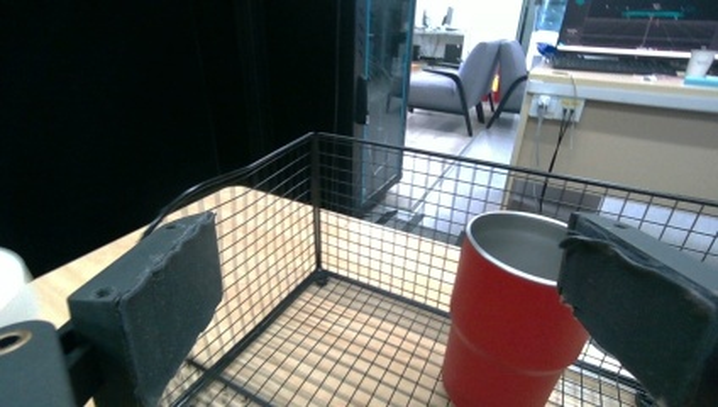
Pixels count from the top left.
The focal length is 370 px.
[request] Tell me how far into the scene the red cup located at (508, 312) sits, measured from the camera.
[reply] 19.9 centimetres
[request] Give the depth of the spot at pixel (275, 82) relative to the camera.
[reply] 141.5 centimetres
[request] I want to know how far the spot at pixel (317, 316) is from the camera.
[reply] 35.0 centimetres
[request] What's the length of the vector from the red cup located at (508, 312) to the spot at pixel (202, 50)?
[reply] 135.9 centimetres
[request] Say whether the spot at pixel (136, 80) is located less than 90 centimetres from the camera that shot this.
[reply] No
